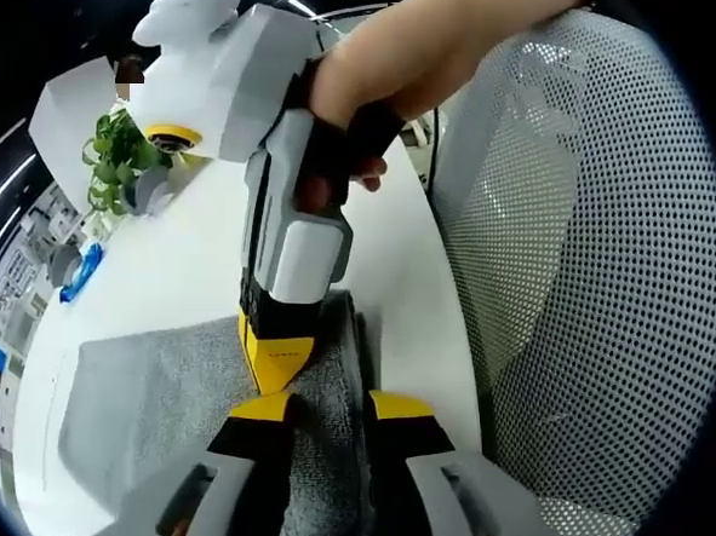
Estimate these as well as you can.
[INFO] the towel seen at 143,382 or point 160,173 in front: the towel seen at 143,382
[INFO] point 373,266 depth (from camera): 18 cm
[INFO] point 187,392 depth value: 13 cm
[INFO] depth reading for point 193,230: 28 cm
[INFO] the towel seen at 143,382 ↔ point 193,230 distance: 21 cm
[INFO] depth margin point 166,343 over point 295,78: 8 cm
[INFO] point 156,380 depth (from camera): 13 cm
